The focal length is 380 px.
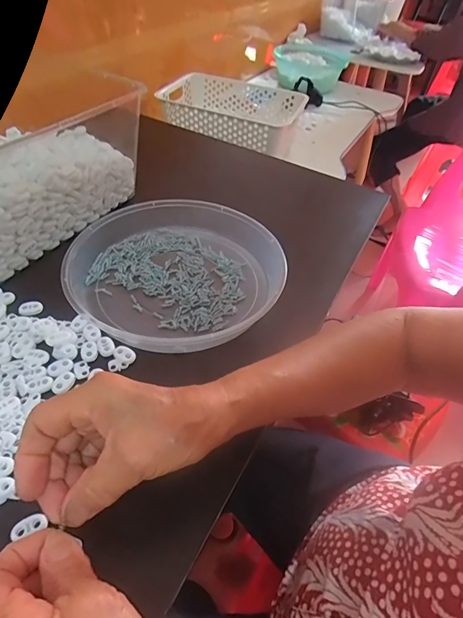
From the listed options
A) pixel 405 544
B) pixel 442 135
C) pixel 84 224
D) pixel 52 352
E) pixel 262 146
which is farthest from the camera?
pixel 442 135

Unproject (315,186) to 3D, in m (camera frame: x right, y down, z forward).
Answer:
(0.136, -0.198, 0.609)

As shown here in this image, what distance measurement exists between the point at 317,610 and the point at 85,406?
0.769ft

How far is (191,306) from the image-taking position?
415 mm

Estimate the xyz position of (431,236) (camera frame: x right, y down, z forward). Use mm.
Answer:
(605, -218, 1146)

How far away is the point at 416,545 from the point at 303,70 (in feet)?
4.603

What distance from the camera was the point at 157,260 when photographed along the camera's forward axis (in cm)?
46.4

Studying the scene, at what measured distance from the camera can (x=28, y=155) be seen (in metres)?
0.430

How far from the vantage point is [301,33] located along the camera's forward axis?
1.547m

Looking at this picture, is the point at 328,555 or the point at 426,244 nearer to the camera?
the point at 328,555

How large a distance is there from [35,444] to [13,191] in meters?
0.283

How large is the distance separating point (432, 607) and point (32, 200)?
46.6 centimetres

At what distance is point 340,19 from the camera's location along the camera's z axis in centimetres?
166.5

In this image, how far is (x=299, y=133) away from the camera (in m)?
1.027

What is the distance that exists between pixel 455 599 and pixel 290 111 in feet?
3.237

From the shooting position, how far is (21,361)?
1.142 feet

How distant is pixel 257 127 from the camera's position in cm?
78.8

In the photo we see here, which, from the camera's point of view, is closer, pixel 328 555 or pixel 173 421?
pixel 173 421

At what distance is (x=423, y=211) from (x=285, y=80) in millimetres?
638

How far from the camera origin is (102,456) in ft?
0.695

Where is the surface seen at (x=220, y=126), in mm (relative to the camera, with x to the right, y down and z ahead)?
(-23, -396, 822)

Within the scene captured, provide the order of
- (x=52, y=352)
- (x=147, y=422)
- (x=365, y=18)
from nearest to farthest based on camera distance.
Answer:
(x=147, y=422), (x=52, y=352), (x=365, y=18)

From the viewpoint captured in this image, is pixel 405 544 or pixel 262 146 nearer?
pixel 405 544
